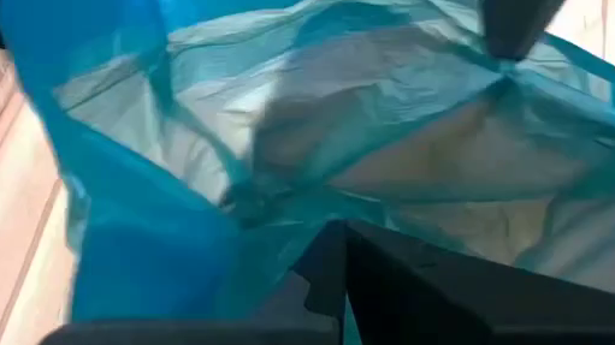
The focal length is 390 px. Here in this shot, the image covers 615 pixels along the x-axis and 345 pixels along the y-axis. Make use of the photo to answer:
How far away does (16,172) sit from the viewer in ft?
1.109

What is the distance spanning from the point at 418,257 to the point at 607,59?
1.566 feet

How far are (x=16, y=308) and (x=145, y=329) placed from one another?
370mm

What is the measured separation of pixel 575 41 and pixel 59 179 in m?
0.537

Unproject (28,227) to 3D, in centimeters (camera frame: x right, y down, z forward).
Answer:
(-23.9, 4.7, 32.9)

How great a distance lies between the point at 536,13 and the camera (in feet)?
0.353

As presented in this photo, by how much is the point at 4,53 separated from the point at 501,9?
0.431 meters

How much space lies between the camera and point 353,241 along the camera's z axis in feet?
0.304

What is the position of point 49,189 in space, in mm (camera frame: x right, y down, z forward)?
(-227, 15, 338)

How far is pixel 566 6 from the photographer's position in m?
0.428

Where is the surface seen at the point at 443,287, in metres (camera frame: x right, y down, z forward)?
(0.020, 0.017, 0.058)

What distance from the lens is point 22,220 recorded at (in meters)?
0.329

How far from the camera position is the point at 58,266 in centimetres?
32.4

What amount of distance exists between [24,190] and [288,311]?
368 mm

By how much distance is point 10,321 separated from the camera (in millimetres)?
311

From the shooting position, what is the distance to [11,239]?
32.5cm

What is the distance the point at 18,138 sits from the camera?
13.57 inches

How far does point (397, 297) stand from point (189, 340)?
0.124ft
